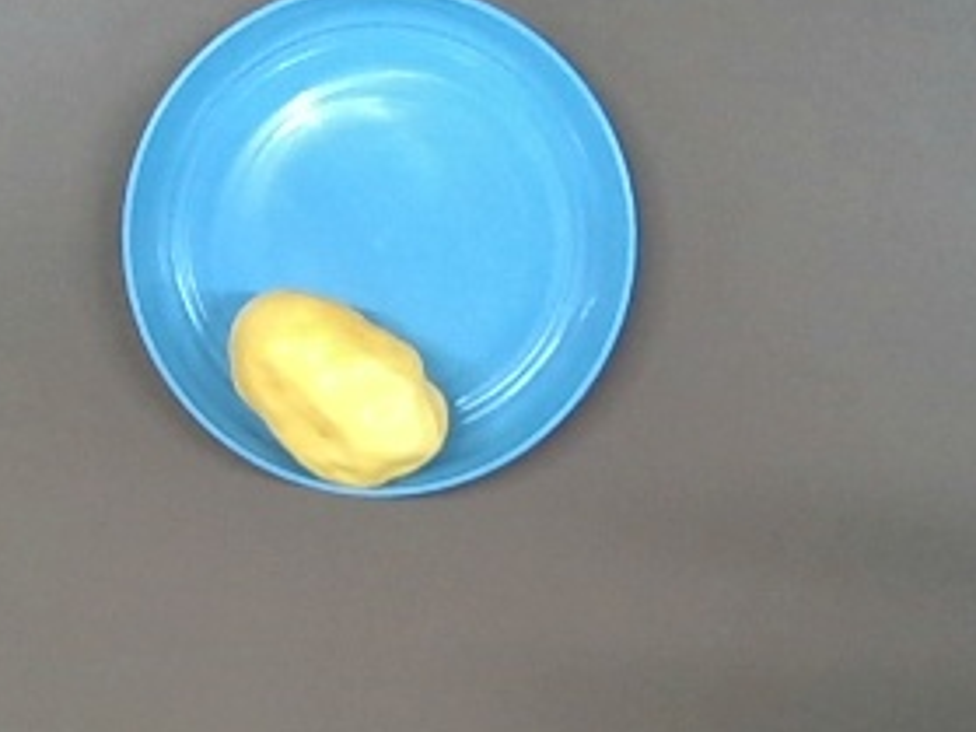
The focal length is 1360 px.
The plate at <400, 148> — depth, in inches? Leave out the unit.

21.0

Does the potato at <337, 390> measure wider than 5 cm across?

yes

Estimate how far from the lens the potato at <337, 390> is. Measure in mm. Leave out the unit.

506

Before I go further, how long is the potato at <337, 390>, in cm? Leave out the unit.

8.9

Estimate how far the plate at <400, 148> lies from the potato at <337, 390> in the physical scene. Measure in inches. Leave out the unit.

4.0

